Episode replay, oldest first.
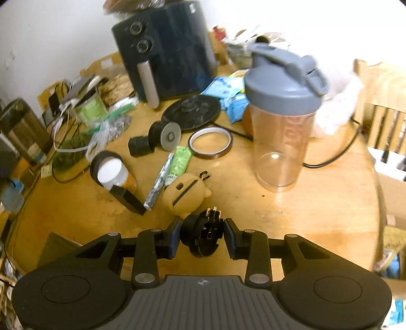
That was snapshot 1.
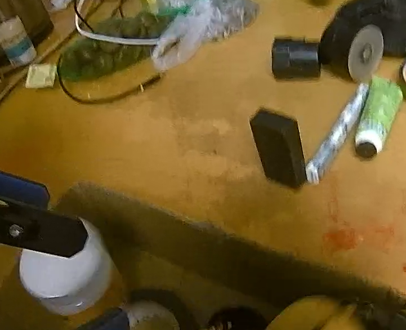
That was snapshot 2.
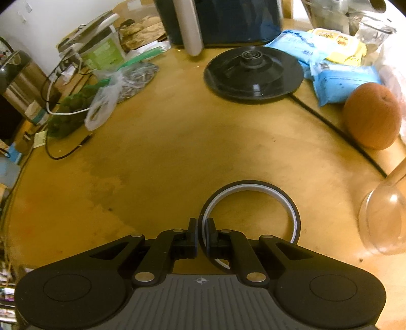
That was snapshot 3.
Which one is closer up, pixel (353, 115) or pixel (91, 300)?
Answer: Pixel (91, 300)
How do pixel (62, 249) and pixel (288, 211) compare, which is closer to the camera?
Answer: Pixel (288, 211)
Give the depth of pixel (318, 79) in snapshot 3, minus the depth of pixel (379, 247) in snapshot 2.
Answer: -9 cm
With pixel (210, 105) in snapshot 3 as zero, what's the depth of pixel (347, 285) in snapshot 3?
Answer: About -19 cm
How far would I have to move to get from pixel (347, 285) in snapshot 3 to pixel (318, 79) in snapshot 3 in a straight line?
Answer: About 23 cm
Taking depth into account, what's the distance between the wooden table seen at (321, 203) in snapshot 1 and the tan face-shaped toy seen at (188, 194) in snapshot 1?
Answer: About 20 cm
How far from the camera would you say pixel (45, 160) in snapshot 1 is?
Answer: About 52 cm
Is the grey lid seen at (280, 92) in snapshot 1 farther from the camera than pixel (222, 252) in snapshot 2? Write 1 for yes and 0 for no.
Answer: 0
